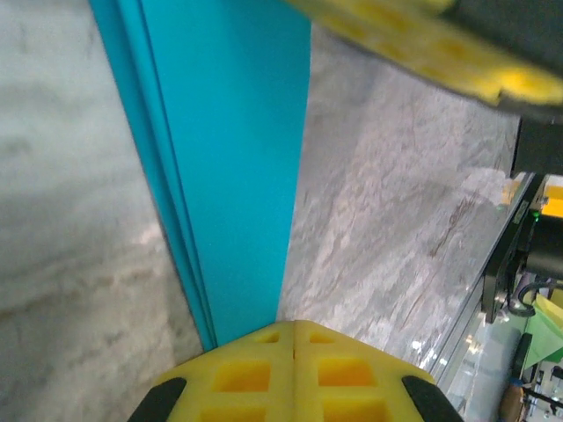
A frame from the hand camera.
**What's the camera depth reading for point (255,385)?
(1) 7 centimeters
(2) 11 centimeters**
(1) 7 centimeters

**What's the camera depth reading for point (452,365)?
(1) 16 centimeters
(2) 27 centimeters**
(2) 27 centimeters

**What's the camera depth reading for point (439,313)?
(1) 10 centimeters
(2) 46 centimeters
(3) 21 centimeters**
(3) 21 centimeters

